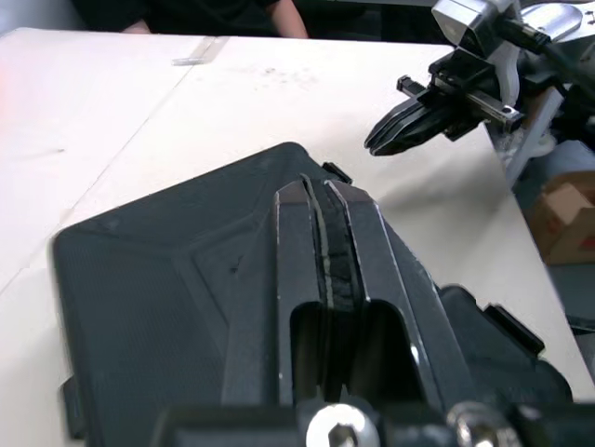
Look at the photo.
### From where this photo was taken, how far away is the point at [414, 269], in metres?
0.064m.

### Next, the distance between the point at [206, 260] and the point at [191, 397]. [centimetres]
7.7cm or so.

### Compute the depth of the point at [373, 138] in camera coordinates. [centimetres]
Approximately 29.6cm.

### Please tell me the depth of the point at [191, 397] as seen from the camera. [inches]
It's 6.8in away.

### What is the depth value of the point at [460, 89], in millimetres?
Maybe 266mm.

